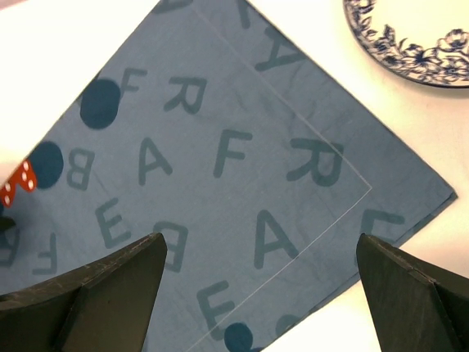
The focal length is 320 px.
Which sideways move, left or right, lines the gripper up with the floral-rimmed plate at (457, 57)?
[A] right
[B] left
A
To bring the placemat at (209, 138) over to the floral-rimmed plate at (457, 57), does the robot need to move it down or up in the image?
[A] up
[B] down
A
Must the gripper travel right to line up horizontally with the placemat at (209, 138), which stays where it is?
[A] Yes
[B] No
B
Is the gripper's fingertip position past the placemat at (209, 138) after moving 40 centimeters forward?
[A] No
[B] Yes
B
